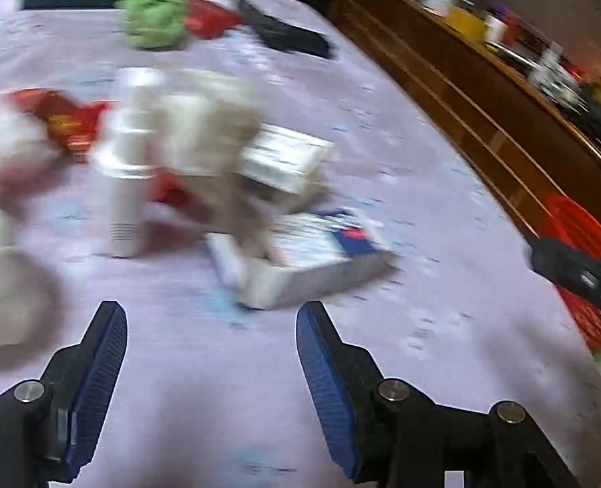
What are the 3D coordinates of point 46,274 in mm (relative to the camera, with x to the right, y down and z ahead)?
(-121, 17, 171)

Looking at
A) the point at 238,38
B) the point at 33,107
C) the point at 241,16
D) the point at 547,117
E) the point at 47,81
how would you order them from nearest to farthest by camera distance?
the point at 33,107 < the point at 47,81 < the point at 238,38 < the point at 241,16 < the point at 547,117

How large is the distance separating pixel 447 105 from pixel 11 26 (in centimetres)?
87.7

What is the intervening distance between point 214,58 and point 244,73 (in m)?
0.04

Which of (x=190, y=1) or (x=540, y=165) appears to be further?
(x=540, y=165)

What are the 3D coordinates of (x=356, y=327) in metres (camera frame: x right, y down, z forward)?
(0.033, 0.048, 0.234)

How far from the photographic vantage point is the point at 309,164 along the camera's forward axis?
0.26 metres

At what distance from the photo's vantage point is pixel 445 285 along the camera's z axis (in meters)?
0.29

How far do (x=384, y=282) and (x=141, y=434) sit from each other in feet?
0.59

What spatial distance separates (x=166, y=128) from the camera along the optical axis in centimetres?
15.1

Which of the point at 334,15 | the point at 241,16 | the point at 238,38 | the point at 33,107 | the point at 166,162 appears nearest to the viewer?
the point at 166,162

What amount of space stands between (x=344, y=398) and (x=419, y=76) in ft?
3.34

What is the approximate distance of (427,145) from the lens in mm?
450

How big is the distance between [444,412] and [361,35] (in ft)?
4.21

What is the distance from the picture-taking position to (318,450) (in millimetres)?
174

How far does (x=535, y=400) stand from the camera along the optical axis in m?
0.25

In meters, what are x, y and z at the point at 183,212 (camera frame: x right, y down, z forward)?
(-0.069, -0.018, 0.237)

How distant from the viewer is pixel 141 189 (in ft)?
0.55

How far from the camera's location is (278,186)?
0.819 ft

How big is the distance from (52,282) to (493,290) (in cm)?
31.5

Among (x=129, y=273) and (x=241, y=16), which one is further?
(x=241, y=16)

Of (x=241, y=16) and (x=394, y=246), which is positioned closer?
(x=394, y=246)

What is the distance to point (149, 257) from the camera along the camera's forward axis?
20.6 cm
